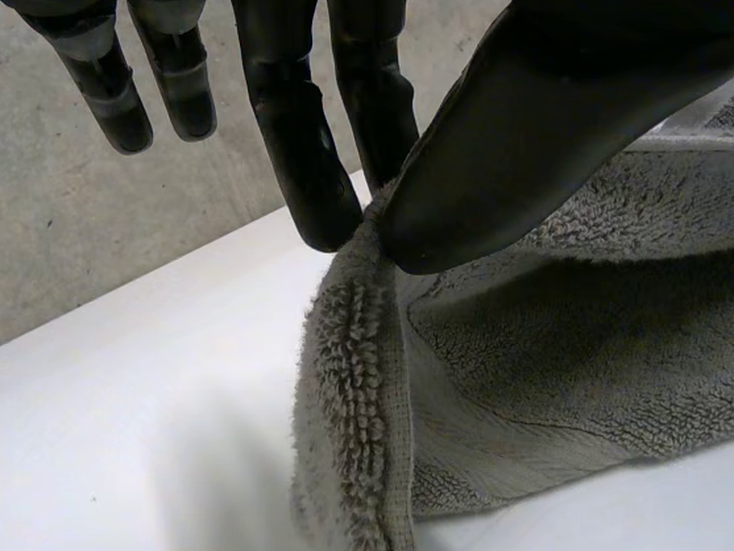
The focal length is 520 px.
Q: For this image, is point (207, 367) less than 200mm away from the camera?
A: No
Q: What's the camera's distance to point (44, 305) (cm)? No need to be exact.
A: 58cm
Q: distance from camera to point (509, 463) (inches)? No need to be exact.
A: 8in
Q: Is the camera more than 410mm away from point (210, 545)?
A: No
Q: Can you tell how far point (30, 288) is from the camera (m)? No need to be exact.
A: 0.57m
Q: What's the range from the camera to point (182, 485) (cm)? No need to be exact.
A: 26cm
